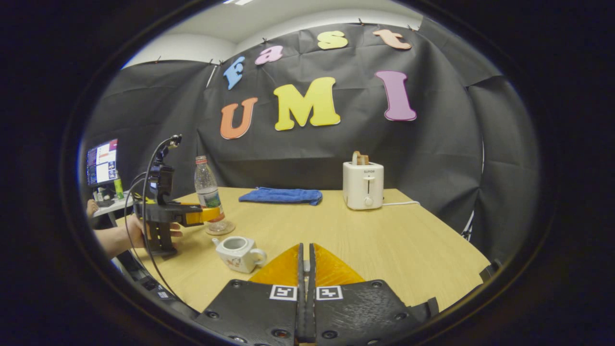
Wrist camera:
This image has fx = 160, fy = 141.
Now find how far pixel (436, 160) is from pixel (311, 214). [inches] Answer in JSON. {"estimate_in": 24.2}
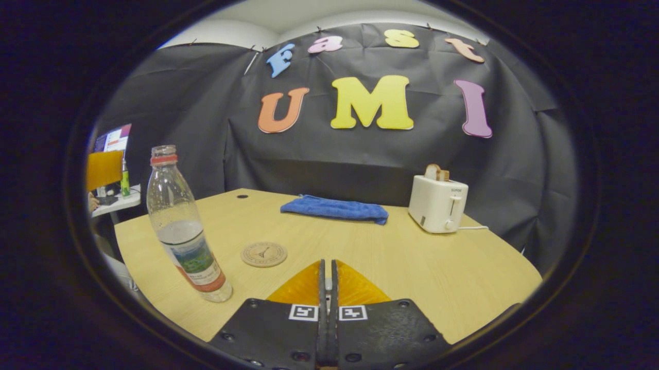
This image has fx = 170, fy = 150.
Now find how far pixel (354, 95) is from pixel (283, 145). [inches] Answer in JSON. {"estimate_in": 17.8}
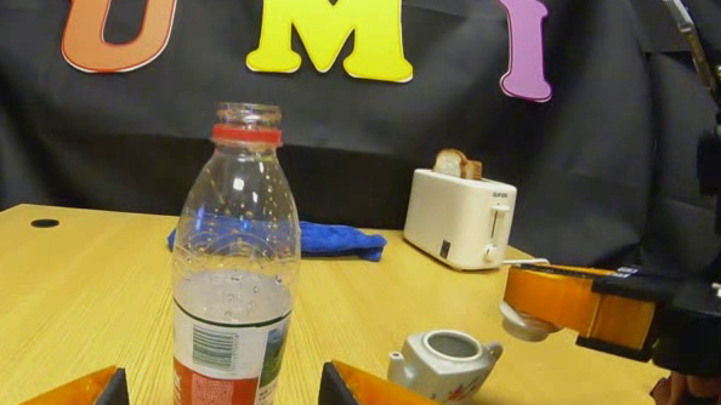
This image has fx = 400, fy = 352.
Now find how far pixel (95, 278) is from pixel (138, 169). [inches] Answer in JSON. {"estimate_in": 13.9}
